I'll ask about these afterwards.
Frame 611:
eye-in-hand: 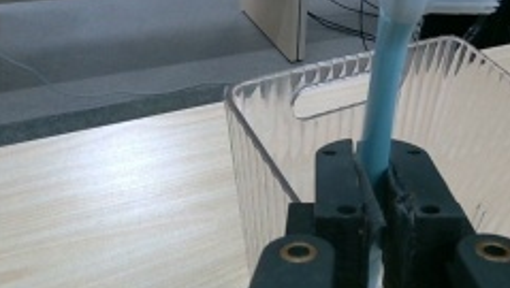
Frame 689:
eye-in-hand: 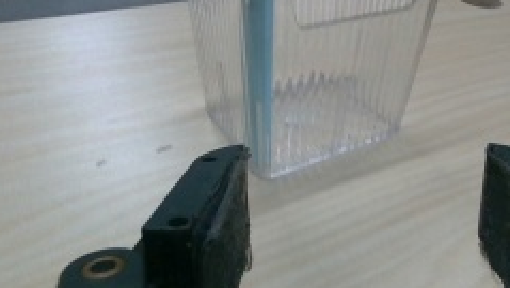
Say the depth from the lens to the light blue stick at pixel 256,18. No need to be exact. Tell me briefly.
Estimated at 19 cm.

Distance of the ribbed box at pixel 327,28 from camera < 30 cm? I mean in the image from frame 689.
Yes

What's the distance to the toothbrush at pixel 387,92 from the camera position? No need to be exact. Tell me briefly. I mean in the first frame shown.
Roughly 9 cm.

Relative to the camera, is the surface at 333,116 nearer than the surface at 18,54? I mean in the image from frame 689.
Yes

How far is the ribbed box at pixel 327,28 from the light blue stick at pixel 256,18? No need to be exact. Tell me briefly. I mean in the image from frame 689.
Straight line: 3 cm.

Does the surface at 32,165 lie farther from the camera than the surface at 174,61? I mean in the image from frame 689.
No

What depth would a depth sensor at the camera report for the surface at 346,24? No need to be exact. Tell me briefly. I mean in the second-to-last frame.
Roughly 192 cm from the viewpoint.

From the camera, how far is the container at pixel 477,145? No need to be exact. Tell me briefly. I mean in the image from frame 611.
Depth: 19 cm.

